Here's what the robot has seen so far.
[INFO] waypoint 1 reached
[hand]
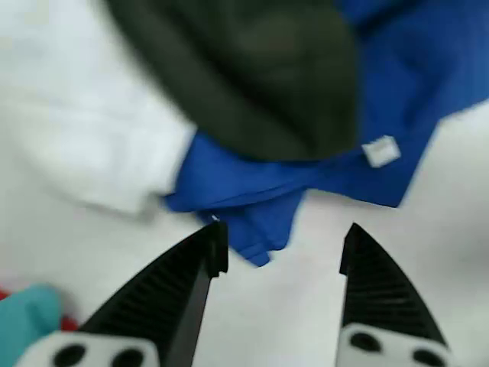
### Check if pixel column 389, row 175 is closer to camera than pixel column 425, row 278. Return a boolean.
True

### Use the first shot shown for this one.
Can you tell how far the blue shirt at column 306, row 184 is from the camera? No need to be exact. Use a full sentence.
The z-distance from the camera to the blue shirt at column 306, row 184 is 19 centimeters.

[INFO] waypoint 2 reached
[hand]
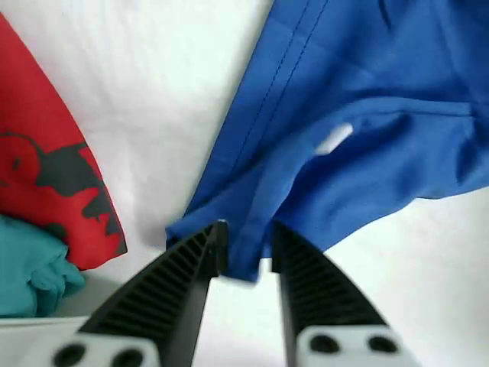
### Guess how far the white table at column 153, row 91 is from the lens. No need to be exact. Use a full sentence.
The camera is separated from the white table at column 153, row 91 by 15 centimeters.

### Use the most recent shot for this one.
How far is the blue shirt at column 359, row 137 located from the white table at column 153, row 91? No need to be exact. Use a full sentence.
The distance of the blue shirt at column 359, row 137 from the white table at column 153, row 91 is about 9 centimeters.

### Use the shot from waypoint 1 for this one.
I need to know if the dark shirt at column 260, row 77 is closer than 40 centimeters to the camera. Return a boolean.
True

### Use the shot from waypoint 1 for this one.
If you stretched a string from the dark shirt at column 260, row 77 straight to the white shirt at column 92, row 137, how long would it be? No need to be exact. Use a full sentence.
A straight line from the dark shirt at column 260, row 77 to the white shirt at column 92, row 137 would be 10 centimeters long.

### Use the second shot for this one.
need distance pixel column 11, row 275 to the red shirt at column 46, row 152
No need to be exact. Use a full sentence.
The red shirt at column 46, row 152 lies at a distance from pixel column 11, row 275 of about 5 centimeters.

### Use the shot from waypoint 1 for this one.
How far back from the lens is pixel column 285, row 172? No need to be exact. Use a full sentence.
The depth at pixel column 285, row 172 is 19 centimeters.

